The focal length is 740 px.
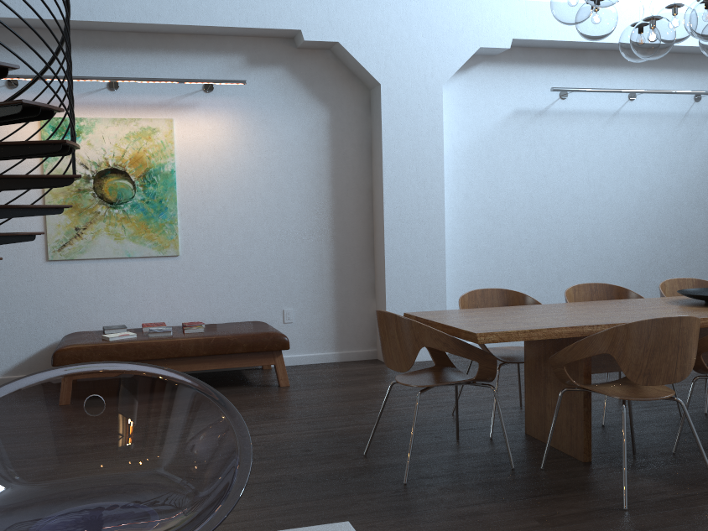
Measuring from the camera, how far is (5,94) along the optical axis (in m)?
6.10

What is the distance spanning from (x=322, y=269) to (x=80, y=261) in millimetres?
2147

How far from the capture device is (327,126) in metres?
6.91

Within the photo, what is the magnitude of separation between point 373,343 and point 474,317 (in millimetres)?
3093

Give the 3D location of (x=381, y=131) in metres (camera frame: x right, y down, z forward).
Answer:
(0.24, -1.21, 6.77)

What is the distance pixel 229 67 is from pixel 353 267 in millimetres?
2132

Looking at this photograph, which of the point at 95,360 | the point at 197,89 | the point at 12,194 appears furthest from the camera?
the point at 197,89

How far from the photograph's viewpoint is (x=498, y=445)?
424cm

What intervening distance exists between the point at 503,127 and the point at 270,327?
3114 millimetres

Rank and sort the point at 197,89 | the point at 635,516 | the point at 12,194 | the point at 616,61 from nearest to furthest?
the point at 635,516 < the point at 12,194 < the point at 197,89 < the point at 616,61

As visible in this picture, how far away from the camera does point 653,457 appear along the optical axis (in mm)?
3973

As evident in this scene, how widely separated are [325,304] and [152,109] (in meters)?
2.34

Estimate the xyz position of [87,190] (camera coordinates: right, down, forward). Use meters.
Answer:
(-2.28, -0.64, 6.31)

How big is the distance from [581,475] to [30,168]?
4934 millimetres

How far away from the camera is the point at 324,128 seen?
22.7 ft

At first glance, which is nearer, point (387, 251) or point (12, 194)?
point (12, 194)

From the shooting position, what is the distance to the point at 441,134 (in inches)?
273

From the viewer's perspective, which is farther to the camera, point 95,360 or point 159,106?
point 159,106

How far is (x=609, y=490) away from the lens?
3.50m

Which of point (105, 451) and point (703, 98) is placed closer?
point (105, 451)

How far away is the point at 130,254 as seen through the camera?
21.1 feet

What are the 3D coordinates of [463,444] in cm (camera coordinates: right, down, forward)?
(63, 103, 429)

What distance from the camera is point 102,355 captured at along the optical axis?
5537 mm
